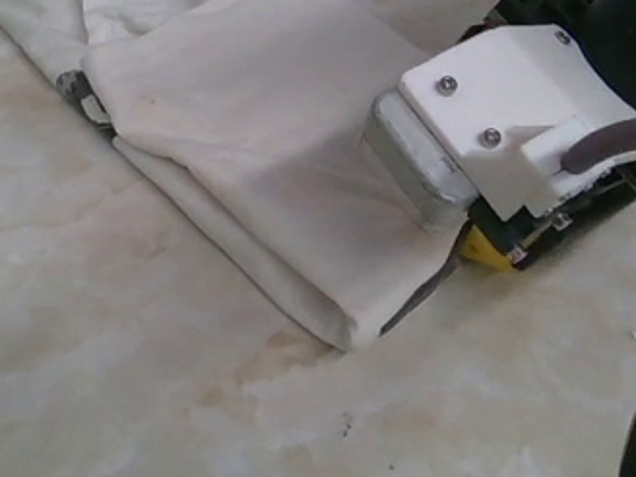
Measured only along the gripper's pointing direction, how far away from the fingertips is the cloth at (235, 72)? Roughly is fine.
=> It's 13 inches.
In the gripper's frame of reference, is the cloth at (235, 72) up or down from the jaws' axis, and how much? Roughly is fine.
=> It's 3 inches down in the gripper's frame.
